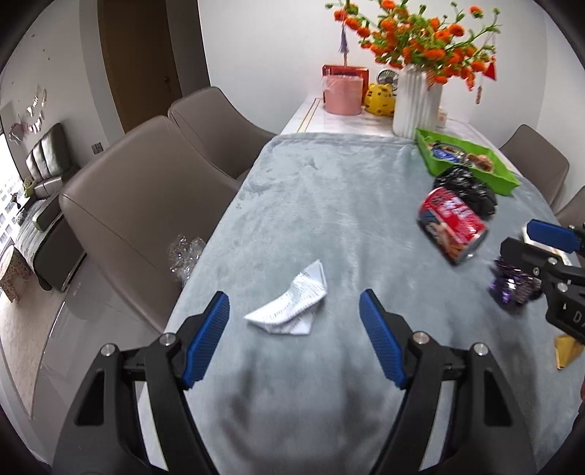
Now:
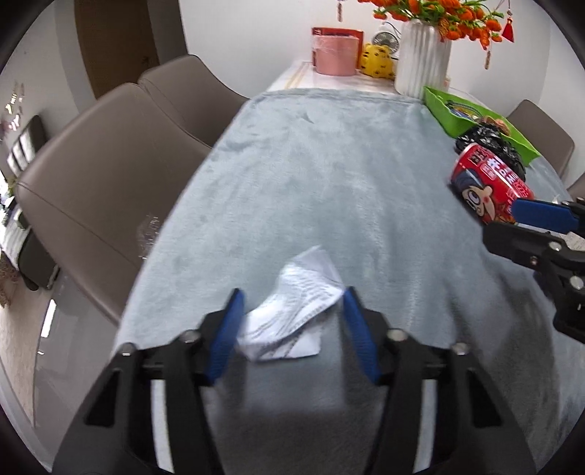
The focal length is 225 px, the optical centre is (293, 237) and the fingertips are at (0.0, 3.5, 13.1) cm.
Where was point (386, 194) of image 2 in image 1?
[365, 230]
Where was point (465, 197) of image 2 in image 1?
[428, 231]
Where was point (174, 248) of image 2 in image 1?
[215, 262]
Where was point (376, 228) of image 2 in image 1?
[353, 254]
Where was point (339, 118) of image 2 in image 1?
[338, 164]
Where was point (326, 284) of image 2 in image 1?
[317, 288]
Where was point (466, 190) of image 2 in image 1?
[428, 225]
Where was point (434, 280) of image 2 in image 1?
[390, 289]
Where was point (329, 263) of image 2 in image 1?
[323, 274]
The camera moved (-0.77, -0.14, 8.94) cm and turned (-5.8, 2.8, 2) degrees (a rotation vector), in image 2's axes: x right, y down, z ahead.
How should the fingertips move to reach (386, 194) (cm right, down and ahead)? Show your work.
In image 1: (365, 230)
Lens distortion: too large to triangulate
Depth ≈ 19.0 cm
Right of the camera ≈ 8.5 cm
Down from the camera ≈ -3.9 cm
From the fingertips = (right, down, depth) − fingertips = (8.5, -3.9, 19.0) − (0.0, 3.5, 13.1) = (8.5, -7.4, 5.9) cm
Between the fingers? no
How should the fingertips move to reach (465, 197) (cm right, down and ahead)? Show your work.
In image 1: (428, 231)
Lens distortion: too large to triangulate
Depth ≈ 17.4 cm
Right of the camera ≈ 17.2 cm
Down from the camera ≈ -4.0 cm
From the fingertips = (right, down, depth) − fingertips = (17.2, -4.0, 17.4) − (0.0, 3.5, 13.1) = (17.2, -7.5, 4.3) cm
Between the fingers? no
